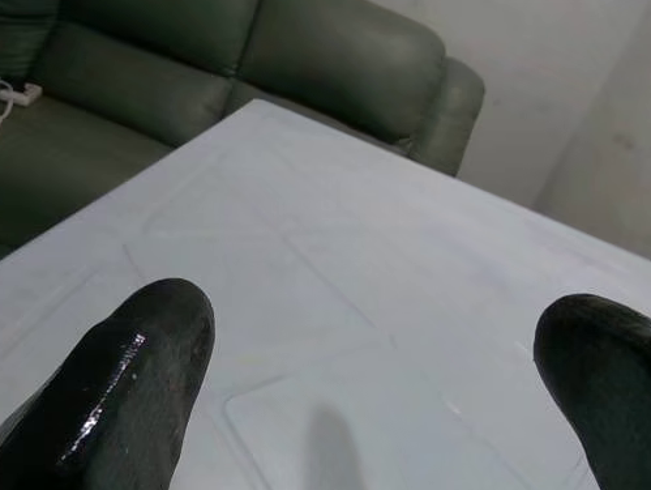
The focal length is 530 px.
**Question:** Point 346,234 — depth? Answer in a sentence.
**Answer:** The range from the camera to point 346,234 is 0.405 meters.

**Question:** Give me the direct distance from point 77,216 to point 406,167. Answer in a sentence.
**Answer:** The 3D distance between point 77,216 and point 406,167 comes to 0.538 meters.

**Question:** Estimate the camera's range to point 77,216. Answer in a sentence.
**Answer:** Point 77,216 appears at a camera distance of 0.268 meters.

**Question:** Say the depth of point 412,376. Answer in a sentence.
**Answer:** Relative to the camera, point 412,376 sits at a depth of 0.256 meters.

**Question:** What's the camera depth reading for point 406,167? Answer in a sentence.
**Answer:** Looking through the camera, point 406,167 is about 0.741 meters away.

